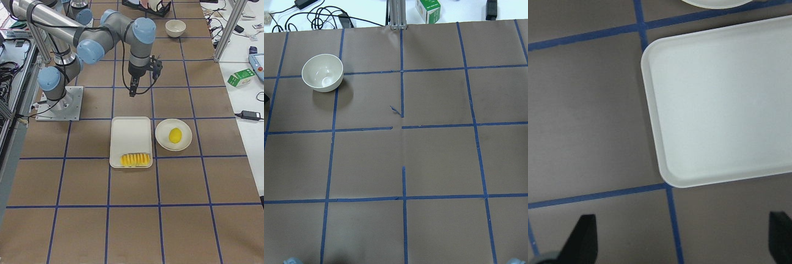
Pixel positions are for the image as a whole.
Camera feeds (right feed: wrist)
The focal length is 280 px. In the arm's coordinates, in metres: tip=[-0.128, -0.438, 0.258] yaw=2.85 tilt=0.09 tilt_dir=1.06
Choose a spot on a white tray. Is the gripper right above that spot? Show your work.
White tray: pixel (726, 105)
Where the gripper would land: (671, 121)
Gap right in the image ≈ 0.079 m
Gap up in the image ≈ 0.022 m
Image right, in the arm's axes = (cos(yaw), sin(yaw)) = (cos(2.85), sin(2.85)) = (-0.958, 0.287)
Image up, in the arm's axes = (-sin(yaw), cos(yaw)) = (-0.287, -0.958)
Move = gap right × image right + gap up × image up = 0.079 × (-0.958, 0.287) + 0.022 × (-0.287, -0.958) = (-0.082, 0.002) m
Target = tip + move = (-0.128, -0.438) + (-0.082, 0.002) = (-0.210, -0.436) m
Distance to move = √((-0.082)² + 0.002²) = 0.082 m
Lined up (within 0.02 m)? 0.082 ≥ 0.02, so no
